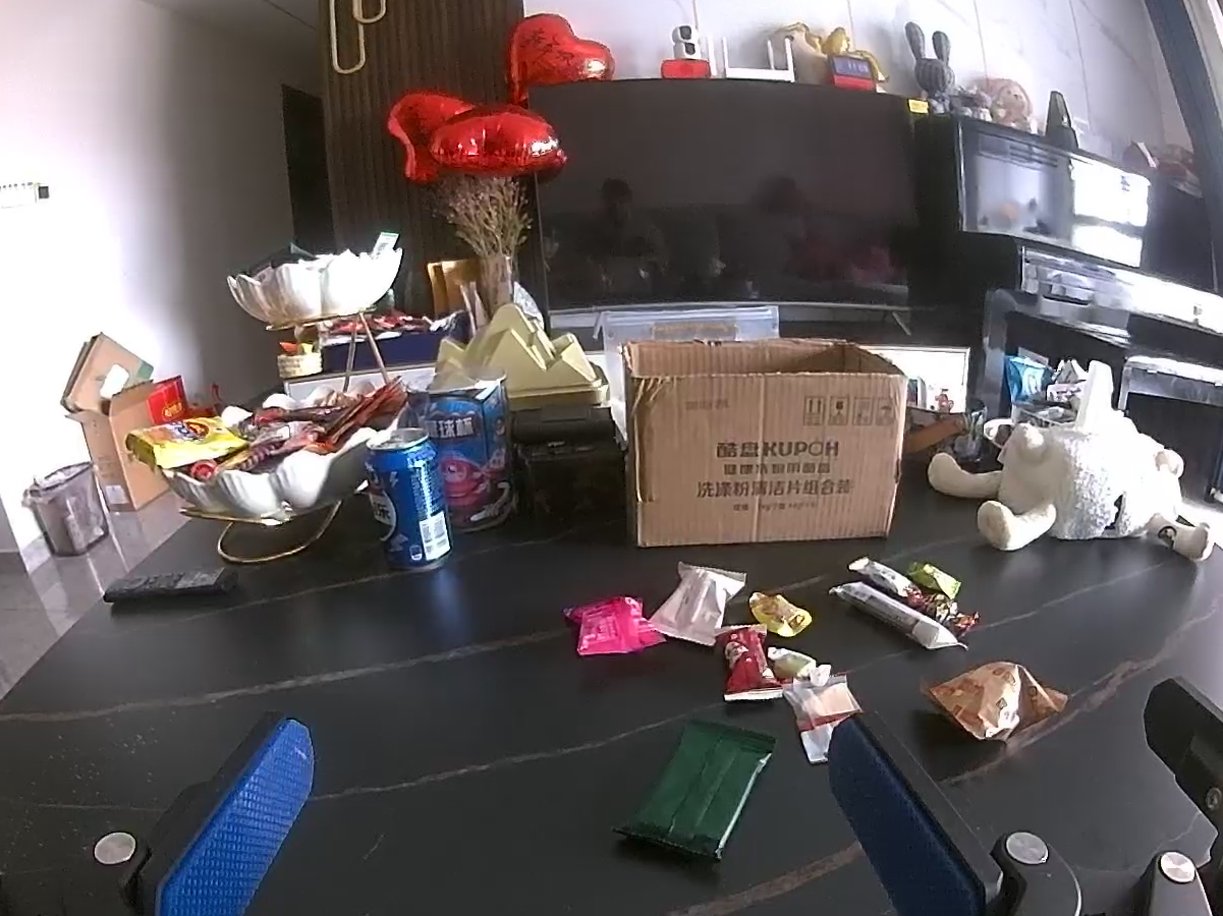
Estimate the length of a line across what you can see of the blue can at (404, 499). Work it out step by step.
Real size ≈ 6.1 cm
Edges: (372, 505), (442, 493)
Apparent size = √((442 − 372)² + (505 − 493)²) = 71 px
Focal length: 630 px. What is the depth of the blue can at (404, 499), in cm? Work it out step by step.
Distance from the camera = focal length × real size ÷ apparent size = 630 × 6.1 ÷ 71 = 54.1 cm
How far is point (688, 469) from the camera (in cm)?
50.1
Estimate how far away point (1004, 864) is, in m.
0.06
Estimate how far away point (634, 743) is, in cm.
34.0
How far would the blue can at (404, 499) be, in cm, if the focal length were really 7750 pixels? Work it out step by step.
Distance from the camera = focal length × real size ÷ apparent size = 7750 × 6.1 ÷ 71 = 665.8 cm
